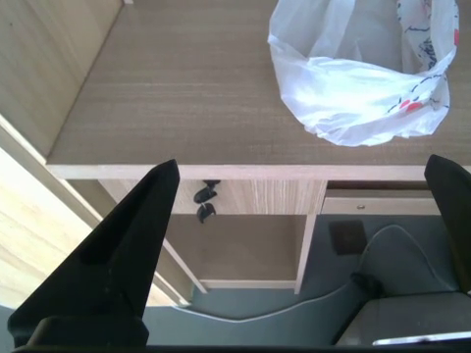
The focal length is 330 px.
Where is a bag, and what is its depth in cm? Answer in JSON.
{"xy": [363, 52], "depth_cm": 45.1}
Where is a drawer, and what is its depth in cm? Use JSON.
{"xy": [245, 196], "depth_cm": 44.0}
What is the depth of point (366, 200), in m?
0.453
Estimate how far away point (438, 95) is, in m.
0.367
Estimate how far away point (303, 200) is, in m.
0.451
